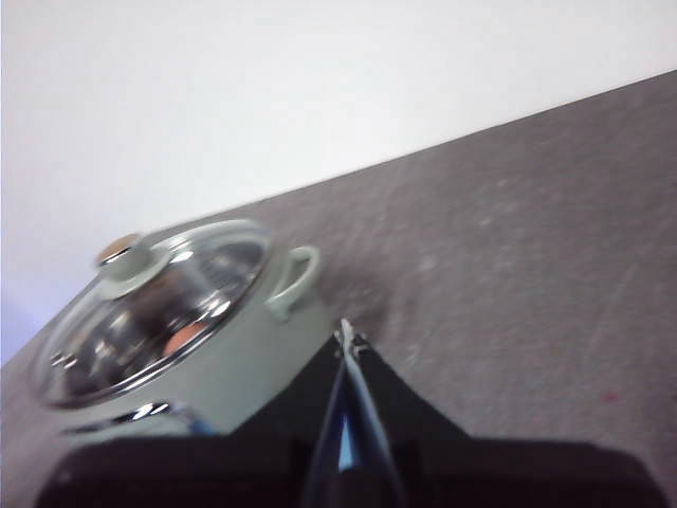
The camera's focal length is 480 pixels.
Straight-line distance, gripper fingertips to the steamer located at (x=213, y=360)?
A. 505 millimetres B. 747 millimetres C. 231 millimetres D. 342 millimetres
C. 231 millimetres
